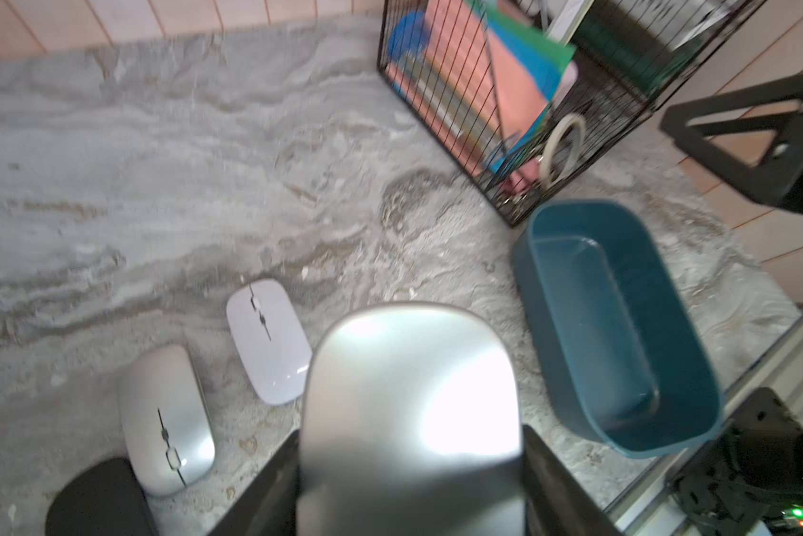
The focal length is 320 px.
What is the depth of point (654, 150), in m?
0.54
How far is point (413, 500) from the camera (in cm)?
7.0
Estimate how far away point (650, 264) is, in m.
0.38
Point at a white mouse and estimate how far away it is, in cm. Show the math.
Position in the image: (265, 341)
Edge pixels: (246, 285), (295, 399)
Span in the image = √((295 - 246)² + (399 - 285)²) = 124 px
True span ≈ 11.1 cm
Depth = focal length × true span / span in the image = 320 × 11.1 / 124 = 28.6 cm
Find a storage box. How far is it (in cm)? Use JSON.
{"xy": [605, 320], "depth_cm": 39.0}
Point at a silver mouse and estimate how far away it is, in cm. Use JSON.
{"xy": [407, 389], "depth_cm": 7.5}
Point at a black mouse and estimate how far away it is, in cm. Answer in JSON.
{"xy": [100, 499], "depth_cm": 23.7}
